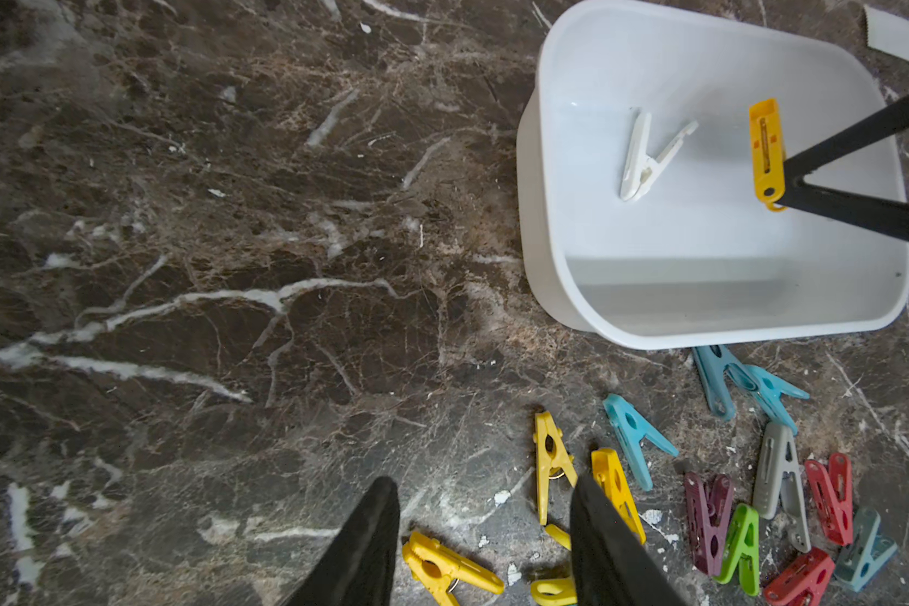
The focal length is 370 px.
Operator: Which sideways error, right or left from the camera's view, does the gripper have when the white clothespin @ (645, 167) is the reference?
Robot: Left.
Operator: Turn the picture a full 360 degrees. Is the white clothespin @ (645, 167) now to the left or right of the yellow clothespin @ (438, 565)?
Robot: Right.
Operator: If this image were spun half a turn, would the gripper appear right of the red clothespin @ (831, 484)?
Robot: Yes.
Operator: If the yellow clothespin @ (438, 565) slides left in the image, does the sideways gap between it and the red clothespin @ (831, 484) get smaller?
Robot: No.
